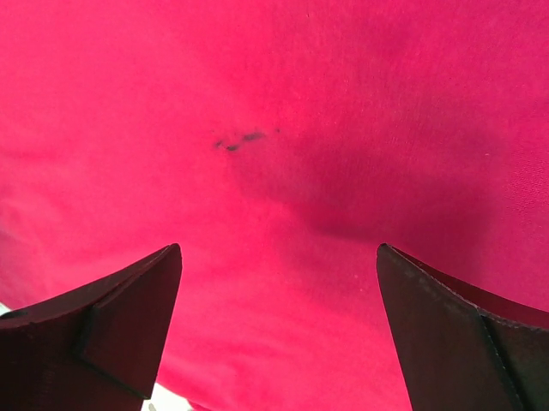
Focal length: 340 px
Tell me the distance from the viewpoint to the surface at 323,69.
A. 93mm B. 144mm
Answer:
B.
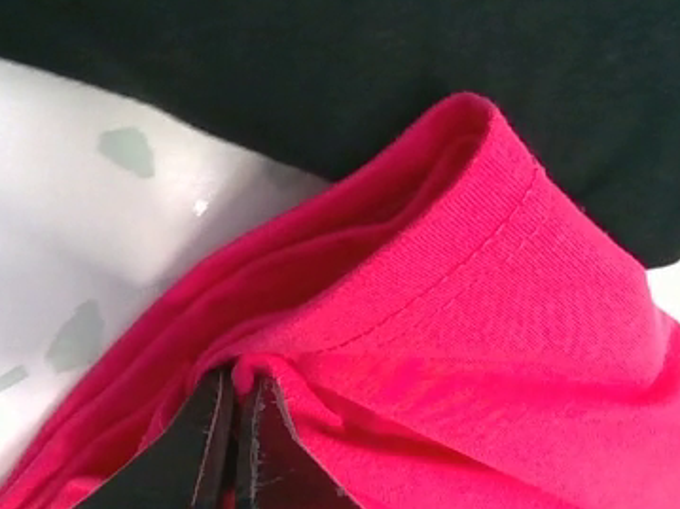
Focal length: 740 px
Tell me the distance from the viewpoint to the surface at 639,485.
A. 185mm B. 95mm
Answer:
A.
